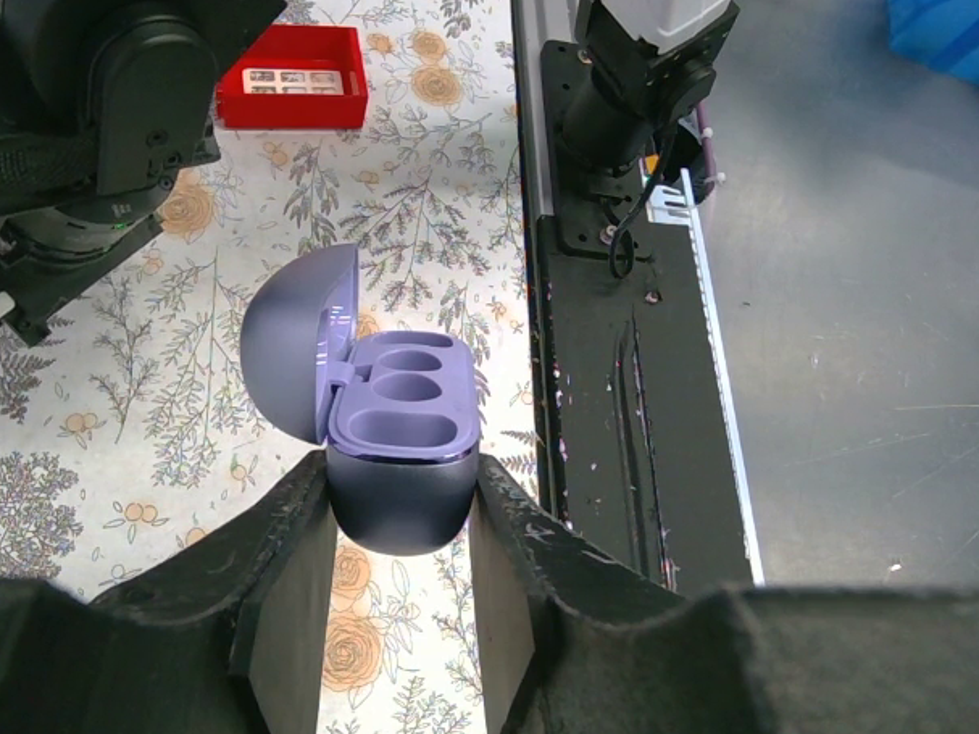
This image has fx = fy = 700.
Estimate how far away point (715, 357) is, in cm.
48.3
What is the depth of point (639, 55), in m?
0.398
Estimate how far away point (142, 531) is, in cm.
36.9
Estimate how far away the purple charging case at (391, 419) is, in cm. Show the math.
Actual size ≈ 5.6 cm
Opposite edges: (284, 266), (464, 522)
Apparent size = √((464 − 284)² + (522 − 266)²) = 313 px
Distance from the camera = focal length × actual size / apparent size = 700 × 5.6 / 313 = 12.5 cm
